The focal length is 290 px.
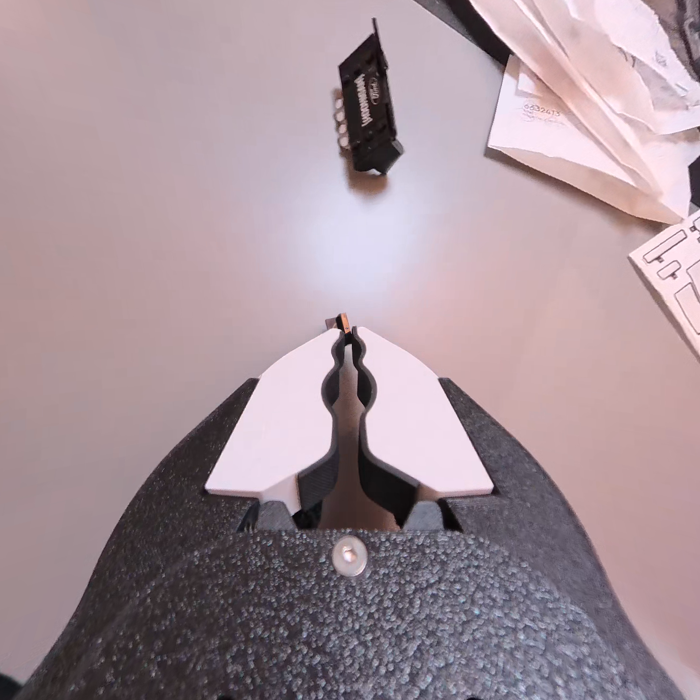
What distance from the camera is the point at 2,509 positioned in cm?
12.7

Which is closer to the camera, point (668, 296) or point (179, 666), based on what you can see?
point (179, 666)

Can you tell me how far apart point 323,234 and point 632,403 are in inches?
8.43

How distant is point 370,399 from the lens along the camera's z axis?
0.094 m

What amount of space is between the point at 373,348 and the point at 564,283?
153 mm

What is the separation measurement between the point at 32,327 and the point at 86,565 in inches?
4.35

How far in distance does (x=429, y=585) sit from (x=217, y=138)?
0.696ft

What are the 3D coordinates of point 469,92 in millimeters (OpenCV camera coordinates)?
(78, -169, 193)

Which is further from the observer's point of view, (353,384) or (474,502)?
(353,384)

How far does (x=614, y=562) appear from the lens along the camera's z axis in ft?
0.549

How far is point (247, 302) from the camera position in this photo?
155 millimetres

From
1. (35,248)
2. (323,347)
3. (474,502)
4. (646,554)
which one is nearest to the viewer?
(474,502)

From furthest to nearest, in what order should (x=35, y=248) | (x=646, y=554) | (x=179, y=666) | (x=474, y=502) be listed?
(x=646, y=554)
(x=35, y=248)
(x=474, y=502)
(x=179, y=666)

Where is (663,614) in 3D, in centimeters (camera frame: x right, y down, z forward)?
(17.9, 15.0, 16.8)

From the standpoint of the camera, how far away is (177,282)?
150 millimetres

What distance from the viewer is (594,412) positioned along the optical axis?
17.7 cm

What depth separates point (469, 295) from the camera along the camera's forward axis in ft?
0.573

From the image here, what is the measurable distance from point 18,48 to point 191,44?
0.085 meters

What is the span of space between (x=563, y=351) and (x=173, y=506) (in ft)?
0.679

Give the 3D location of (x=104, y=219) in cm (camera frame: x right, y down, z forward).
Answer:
(-12.4, -6.6, 14.9)

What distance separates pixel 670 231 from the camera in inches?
7.64

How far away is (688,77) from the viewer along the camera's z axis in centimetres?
19.1

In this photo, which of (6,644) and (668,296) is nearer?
(6,644)
